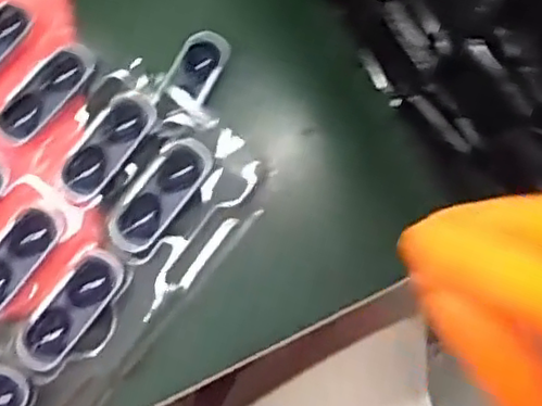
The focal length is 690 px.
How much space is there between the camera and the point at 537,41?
25.2 centimetres

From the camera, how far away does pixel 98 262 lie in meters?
0.336

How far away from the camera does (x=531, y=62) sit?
25.7 cm

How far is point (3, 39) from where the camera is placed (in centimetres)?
34.4

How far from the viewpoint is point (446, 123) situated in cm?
31.9

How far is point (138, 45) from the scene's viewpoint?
511 mm

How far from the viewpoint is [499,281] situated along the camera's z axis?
17.4 cm

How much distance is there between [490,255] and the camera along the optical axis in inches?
6.91
